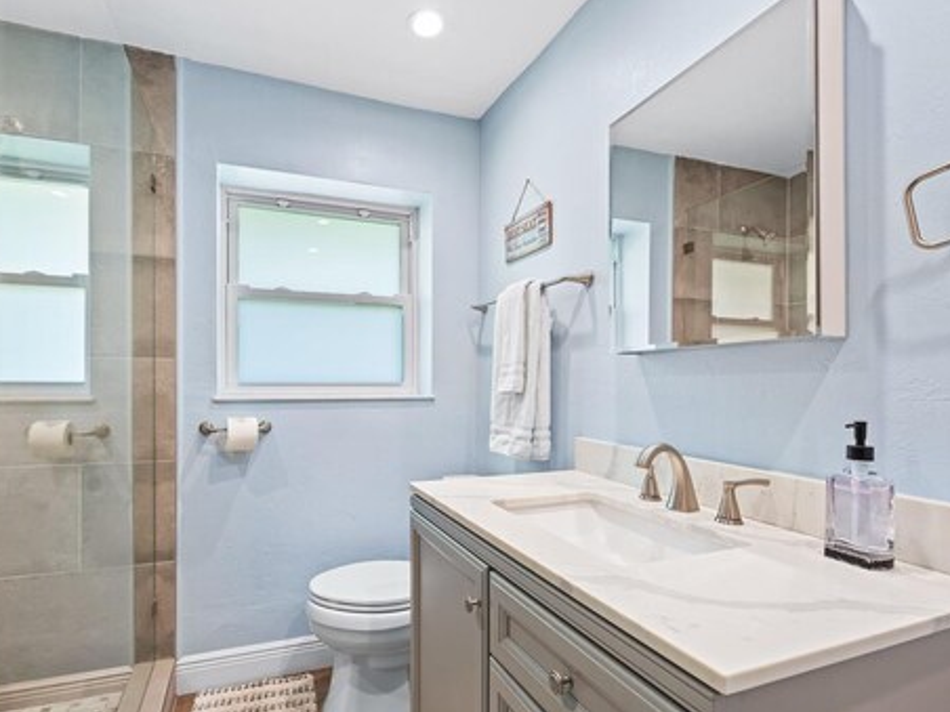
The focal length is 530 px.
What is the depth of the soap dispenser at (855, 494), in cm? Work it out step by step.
Endpoints: (860, 420), (859, 566)
True size ~ 21.9 cm
Size in the image = sqrt((860 - 859)**2 + (566 - 420)**2) = 146 px
Depth = focal length * true size / size in the image = 530 * 21.9 / 146 = 79.5 cm
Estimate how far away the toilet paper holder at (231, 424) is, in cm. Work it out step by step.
Endpoints: (197, 427), (273, 426)
True size ~ 26.8 cm
Size in the image = sqrt((273 - 197)**2 + (427 - 426)**2) = 76 px
Depth = focal length * true size / size in the image = 530 * 26.8 / 76 = 186.9 cm
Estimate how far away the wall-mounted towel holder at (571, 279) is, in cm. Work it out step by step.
Endpoints: (471, 308), (595, 277)
True size ~ 38.1 cm
Size in the image = sqrt((595 - 471)**2 + (308 - 277)**2) = 128 px
Depth = focal length * true size / size in the image = 530 * 38.1 / 128 = 157.8 cm
